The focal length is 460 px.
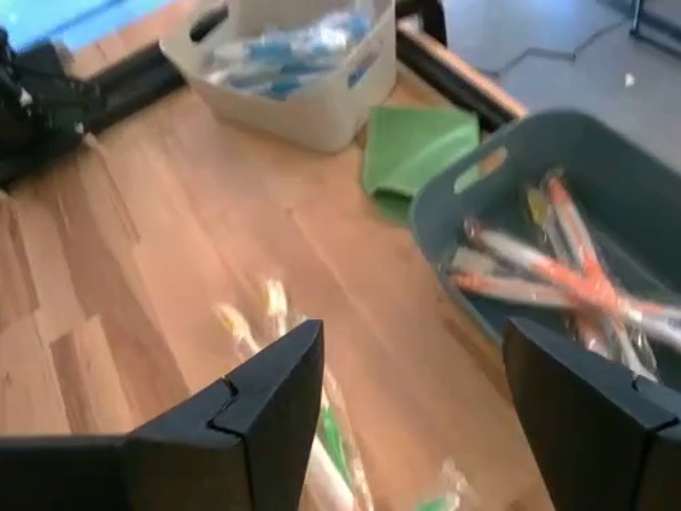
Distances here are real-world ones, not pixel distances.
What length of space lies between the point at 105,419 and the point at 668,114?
164.9 cm

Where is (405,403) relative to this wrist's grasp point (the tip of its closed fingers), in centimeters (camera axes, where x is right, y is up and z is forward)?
(2.3, -7.9, 19.0)

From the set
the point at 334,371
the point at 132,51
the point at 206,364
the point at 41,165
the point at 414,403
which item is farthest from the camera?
the point at 132,51

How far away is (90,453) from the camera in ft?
0.12

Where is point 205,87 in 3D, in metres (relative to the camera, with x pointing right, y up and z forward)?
(-0.125, 0.157, 0.437)

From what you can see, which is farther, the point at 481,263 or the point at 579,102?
the point at 579,102

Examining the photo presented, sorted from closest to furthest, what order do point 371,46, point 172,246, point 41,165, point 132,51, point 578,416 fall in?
point 578,416, point 371,46, point 172,246, point 41,165, point 132,51

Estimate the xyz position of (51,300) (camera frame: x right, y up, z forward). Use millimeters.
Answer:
(-248, -39, 414)

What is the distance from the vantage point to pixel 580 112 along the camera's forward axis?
28.3 cm

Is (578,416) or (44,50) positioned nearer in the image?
(578,416)

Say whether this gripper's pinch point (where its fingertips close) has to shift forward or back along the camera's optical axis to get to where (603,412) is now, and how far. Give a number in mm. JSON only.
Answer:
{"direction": "back", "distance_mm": 44}

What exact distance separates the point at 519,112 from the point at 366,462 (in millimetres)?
301

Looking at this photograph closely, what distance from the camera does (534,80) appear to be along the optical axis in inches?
60.36

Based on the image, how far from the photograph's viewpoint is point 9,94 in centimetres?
46.1

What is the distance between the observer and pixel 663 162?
9.93 inches

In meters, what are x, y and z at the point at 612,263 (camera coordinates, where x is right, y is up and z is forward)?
(0.188, -0.005, 0.301)

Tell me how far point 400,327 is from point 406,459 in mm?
87

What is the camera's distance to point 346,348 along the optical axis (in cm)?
32.7

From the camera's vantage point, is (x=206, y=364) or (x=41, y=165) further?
(x=41, y=165)

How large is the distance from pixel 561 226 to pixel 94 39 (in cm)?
62.9

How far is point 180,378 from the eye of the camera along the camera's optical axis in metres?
0.35

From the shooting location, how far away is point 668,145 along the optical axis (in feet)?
4.21

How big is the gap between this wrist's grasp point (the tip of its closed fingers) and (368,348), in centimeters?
22.0

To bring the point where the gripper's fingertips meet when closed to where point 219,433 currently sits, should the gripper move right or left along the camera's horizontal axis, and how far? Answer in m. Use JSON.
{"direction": "left", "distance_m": 0.034}

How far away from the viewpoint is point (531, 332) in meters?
0.09

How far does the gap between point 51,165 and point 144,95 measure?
12.1 centimetres

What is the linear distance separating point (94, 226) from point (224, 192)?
129mm
